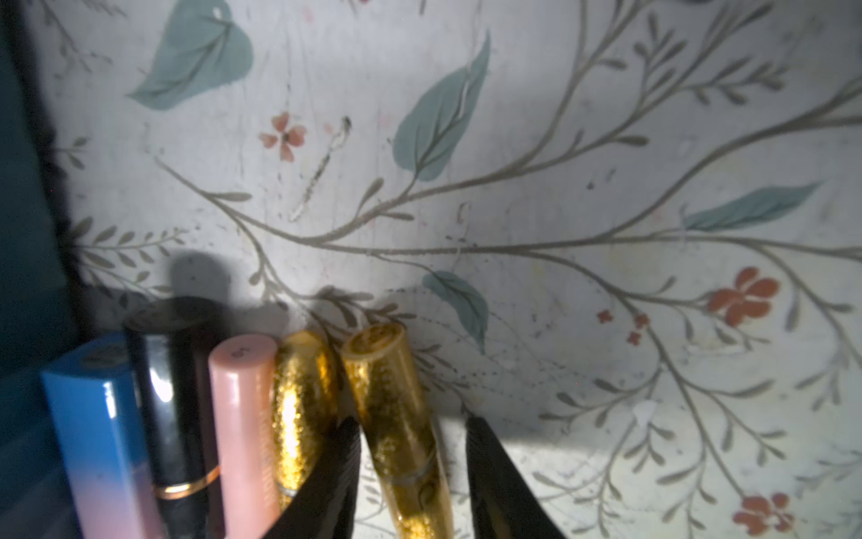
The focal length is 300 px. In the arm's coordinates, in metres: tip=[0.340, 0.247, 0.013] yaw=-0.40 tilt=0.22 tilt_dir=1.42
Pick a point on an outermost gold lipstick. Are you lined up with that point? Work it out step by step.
Outermost gold lipstick: pixel (392, 396)
Spot straight below the gripper: (419, 436)
Offset right in the picture ≈ -0.006 m
Offset up in the picture ≈ 0.022 m
Picture right, in the arm's axes = (cos(yaw), sin(yaw)) = (cos(-0.40), sin(-0.40)) = (0.921, -0.389)
Picture up, in the arm's axes = (-sin(yaw), cos(yaw)) = (0.389, 0.921)
Move = offset right × picture right + offset up × picture up = -0.006 × (0.921, -0.389) + 0.022 × (0.389, 0.921) = (0.003, 0.023) m
New position = tip + move = (0.340, 0.247) + (0.003, 0.023) = (0.343, 0.270) m
Length of the move = √(0.003² + 0.023²) = 0.023 m
Lined up (within 0.02 m)? 0.023 ≥ 0.02, so no
